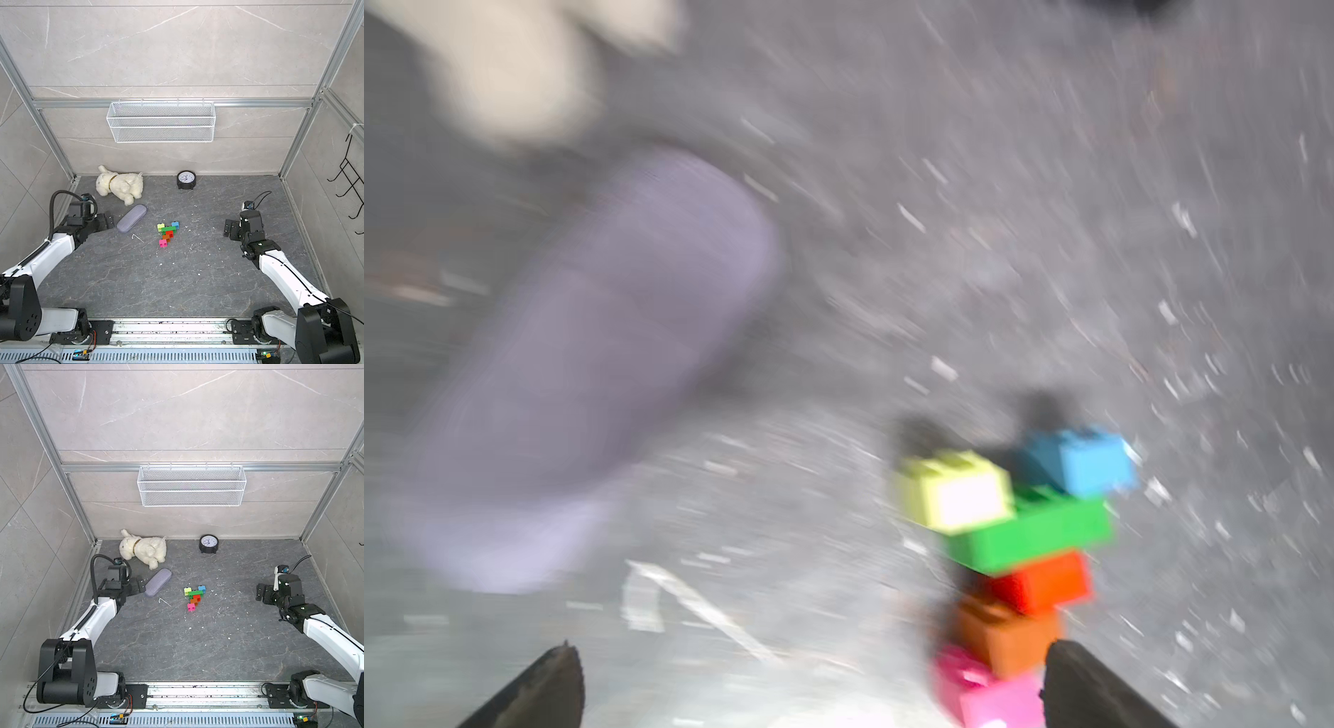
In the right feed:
Is the lilac oblong case near (x=588, y=369) higher or lower than the gripper's aim point in the wrist camera, and by what distance?
(a) down: 3 centimetres
(b) up: 3 centimetres
b
If the gripper were to line up with the longer green brick near (x=1034, y=536), would it shift left or right?
(a) left
(b) right
b
Ignoring left-right and up-down, how far ahead of the fingers along the approach axis is the longer green brick near (x=1034, y=536)?
(a) 5 centimetres
(b) 9 centimetres
b
Left or right: which way must the jaws travel to line up with the lilac oblong case near (x=588, y=369)?
(a) left
(b) right
a
